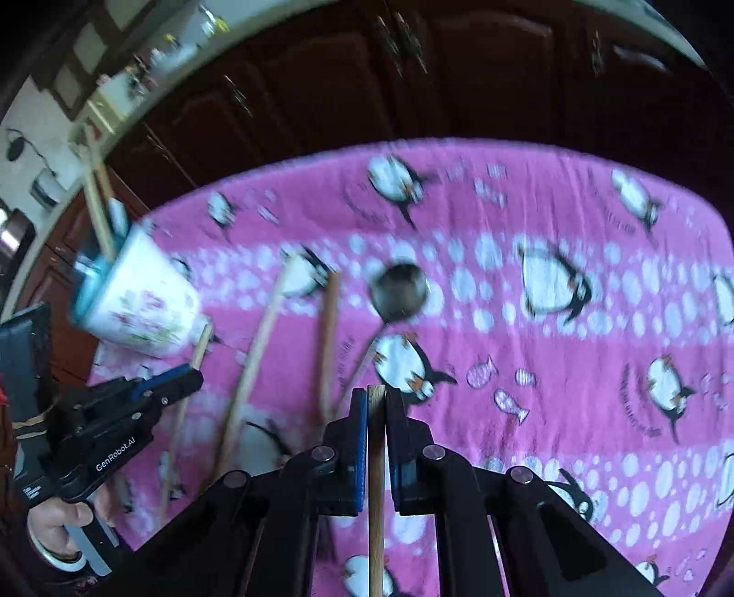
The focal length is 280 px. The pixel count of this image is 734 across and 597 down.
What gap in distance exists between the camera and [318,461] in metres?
0.071

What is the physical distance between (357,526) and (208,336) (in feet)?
0.658

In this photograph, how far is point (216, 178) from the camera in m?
0.770

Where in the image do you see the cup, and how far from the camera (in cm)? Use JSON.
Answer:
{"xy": [138, 303], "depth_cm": 18.2}

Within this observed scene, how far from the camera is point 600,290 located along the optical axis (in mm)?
142

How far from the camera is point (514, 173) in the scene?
160mm

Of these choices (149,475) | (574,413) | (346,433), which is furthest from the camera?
(149,475)

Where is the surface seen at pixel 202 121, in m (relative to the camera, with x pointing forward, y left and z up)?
(0.548, 0.482, 0.593)

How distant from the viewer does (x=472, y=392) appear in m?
0.155

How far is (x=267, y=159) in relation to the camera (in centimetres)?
69.4

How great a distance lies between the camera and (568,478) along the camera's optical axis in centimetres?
11.3

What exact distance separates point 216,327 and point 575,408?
0.943 ft

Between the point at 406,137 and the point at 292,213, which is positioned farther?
the point at 406,137

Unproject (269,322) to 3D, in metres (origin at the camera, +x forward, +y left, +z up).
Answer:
(0.216, 0.079, 0.003)

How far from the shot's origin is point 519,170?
6.26 inches

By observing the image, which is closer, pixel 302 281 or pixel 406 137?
pixel 302 281

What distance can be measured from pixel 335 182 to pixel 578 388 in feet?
0.757

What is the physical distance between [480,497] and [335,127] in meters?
0.762
